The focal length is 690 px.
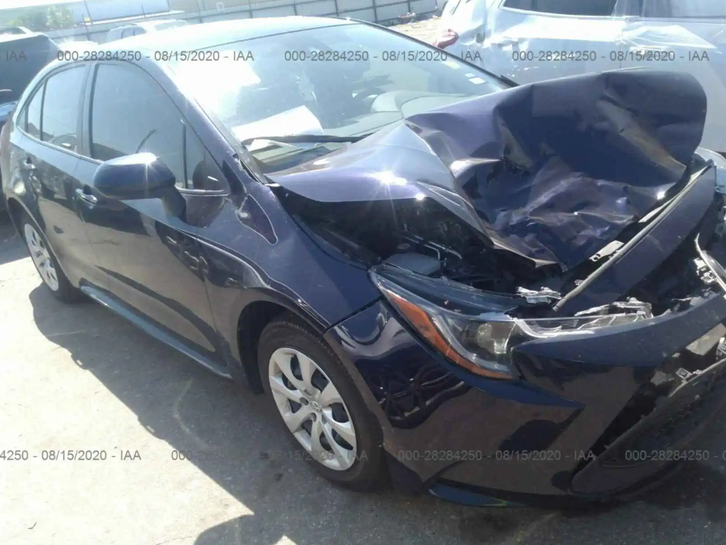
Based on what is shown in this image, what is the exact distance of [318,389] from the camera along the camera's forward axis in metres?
2.54

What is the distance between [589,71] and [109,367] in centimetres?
378

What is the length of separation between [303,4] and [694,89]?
83.3 feet

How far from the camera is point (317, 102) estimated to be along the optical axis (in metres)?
3.19

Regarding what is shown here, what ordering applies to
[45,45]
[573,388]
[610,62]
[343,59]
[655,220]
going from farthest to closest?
[45,45], [610,62], [343,59], [655,220], [573,388]

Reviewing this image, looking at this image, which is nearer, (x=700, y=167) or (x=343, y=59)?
(x=700, y=167)

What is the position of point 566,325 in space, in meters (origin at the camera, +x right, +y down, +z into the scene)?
(0.59, 0.16, 1.98)

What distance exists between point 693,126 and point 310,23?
2.06 metres

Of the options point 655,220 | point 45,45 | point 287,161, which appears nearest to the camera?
point 655,220

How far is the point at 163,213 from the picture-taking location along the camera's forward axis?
3.05 m

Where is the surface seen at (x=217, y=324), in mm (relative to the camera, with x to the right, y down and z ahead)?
(-611, 221, 2913)

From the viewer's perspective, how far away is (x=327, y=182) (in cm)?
239

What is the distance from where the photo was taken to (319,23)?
3.80 meters

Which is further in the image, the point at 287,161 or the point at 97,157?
the point at 97,157

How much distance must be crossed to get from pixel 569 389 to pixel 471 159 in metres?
1.00

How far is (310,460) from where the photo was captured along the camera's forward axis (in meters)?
2.77

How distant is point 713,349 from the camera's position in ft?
6.91

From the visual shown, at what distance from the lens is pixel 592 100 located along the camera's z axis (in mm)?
2737

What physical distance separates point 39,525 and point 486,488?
191 centimetres

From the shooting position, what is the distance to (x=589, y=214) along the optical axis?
2.38 metres

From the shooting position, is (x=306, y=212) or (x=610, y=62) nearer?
(x=306, y=212)

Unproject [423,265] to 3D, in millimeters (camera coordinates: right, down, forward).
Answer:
(203, -24, 2290)

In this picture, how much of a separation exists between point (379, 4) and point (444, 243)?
2731 cm
